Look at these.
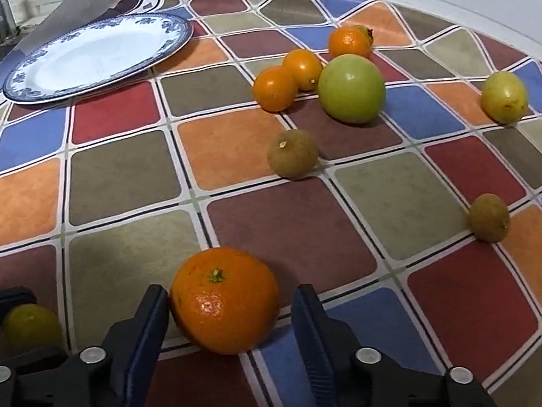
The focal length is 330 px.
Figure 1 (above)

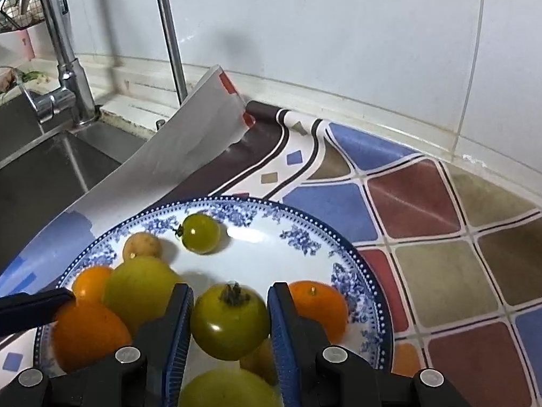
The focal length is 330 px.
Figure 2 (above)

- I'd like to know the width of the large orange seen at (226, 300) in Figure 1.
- Something like 4.0 cm.
